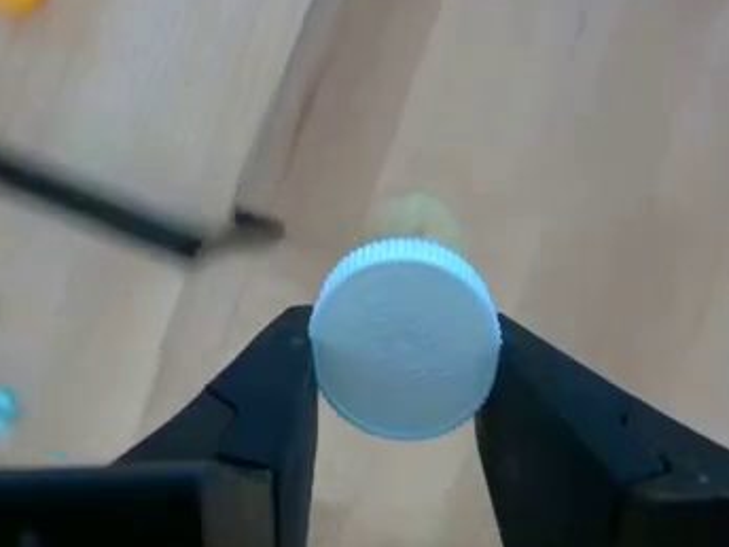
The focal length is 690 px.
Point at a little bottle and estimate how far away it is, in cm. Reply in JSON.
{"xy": [403, 338], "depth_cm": 8.9}
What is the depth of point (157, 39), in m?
0.22
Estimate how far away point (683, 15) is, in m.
0.36
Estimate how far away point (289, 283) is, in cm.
37.3
